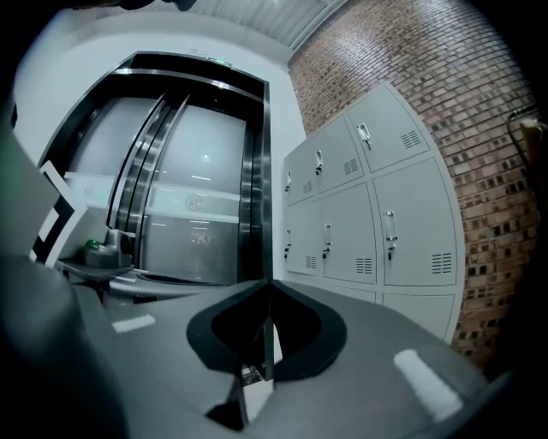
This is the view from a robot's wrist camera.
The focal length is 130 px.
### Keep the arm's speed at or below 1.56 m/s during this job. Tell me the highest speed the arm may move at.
The arm may move at up to 1.56 m/s.

### The spot at pixel column 191, row 126 vs the spot at pixel column 170, row 173: is the first one farther from the camera? Answer yes or no.
Yes.

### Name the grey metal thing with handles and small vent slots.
A bank of lockers

### So which is further, the spot at pixel column 220, row 257 or the lockers at column 367, row 214?
The spot at pixel column 220, row 257.

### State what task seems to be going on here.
The gripper is near some lockers and a set of doors, but the exact task isn't clear from this view.

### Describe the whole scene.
A wide-angle view looks past a dark gripper into an indoor space. Frosted double doors in a dark, shiny frame stand on the left, with grey metal lockers beside them against a brick wall. A black-and-white marker is partly visible at the left.

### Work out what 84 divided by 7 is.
12

